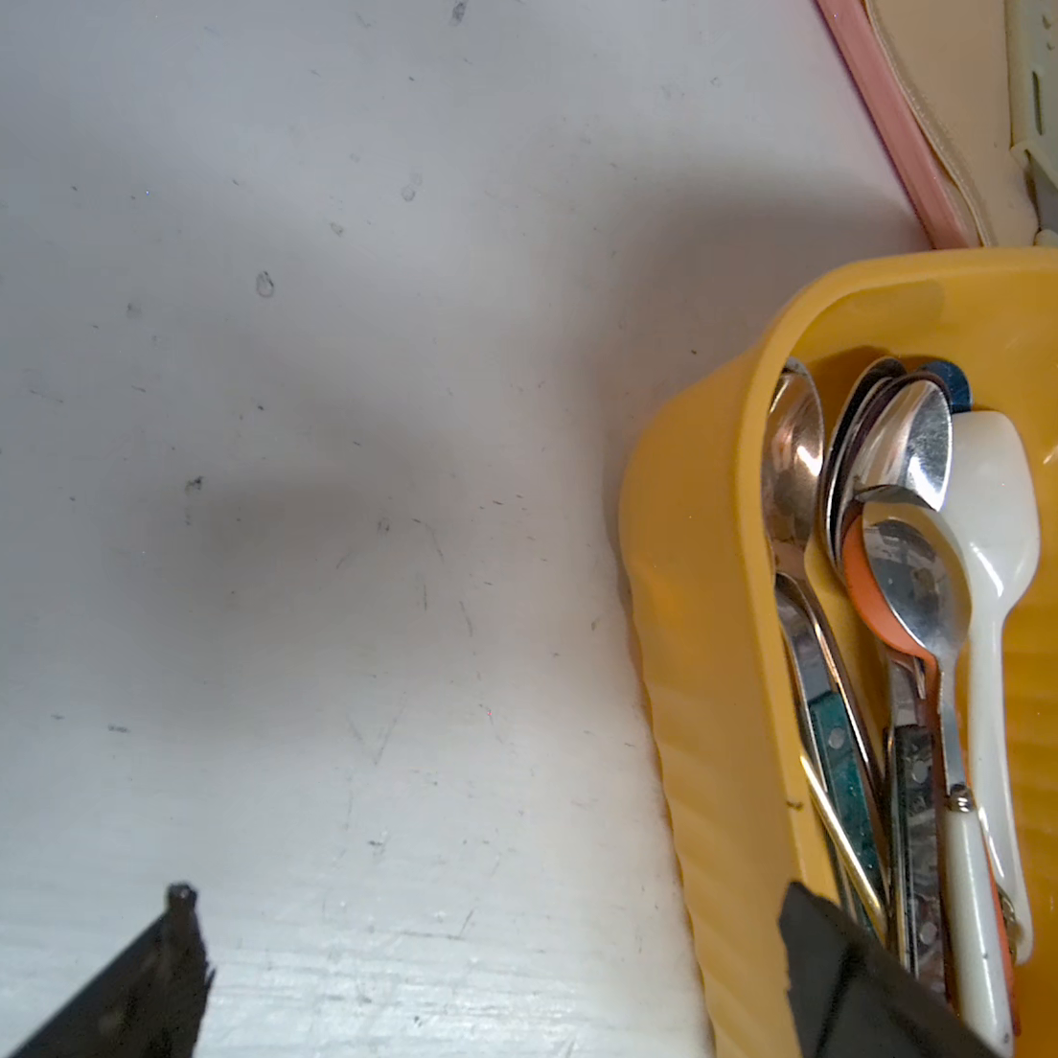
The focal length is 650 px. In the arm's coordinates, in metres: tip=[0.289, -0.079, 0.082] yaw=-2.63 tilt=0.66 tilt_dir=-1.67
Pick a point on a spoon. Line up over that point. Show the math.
Spoon: at (988, 513)
Where the gripper would land: (376, 794)
Gap right in the picture: about 0.191 m
Gap up in the picture: about 0.071 m
Picture right, in the arm's axes = (cos(yaw), sin(yaw)) = (cos(-2.63), sin(-2.63)) = (-0.872, -0.490)
Picture up, in the arm's axes = (-sin(yaw), cos(yaw)) = (0.490, -0.872)
Move = gap right * picture right + gap up * picture up = 0.191 * (-0.872, -0.490) + 0.071 * (0.490, -0.872) = (-0.132, -0.156) m
Target = tip + move = (0.289, -0.079) + (-0.132, -0.156) = (0.157, -0.235) m
Length of the move = sqrt((-0.132)^2 + (-0.156)^2) = 0.204 m
Lined up before the move (within 0.02 m)? 0.204 >= 0.02, so no
